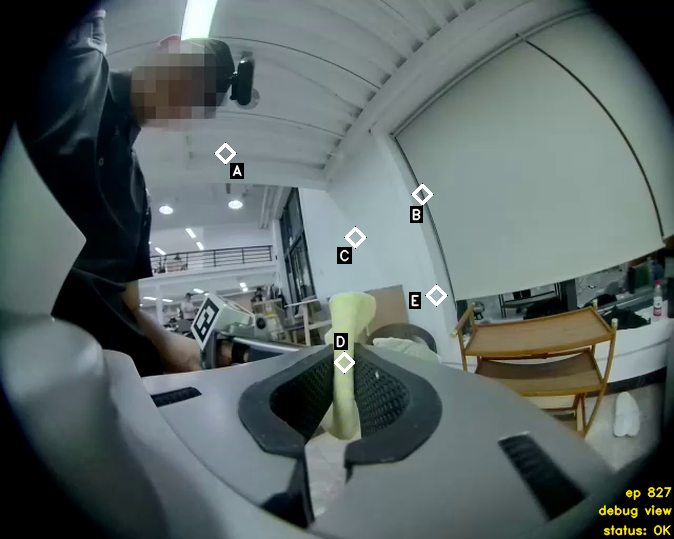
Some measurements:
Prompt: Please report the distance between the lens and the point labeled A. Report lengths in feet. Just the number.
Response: 4.8

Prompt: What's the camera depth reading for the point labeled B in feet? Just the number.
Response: 4.4

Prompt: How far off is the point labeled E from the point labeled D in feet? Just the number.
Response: 4.1

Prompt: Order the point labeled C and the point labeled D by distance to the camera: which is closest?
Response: point labeled D

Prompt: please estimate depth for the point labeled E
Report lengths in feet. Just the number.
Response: 3.7

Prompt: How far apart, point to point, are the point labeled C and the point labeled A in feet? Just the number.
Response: 6.5

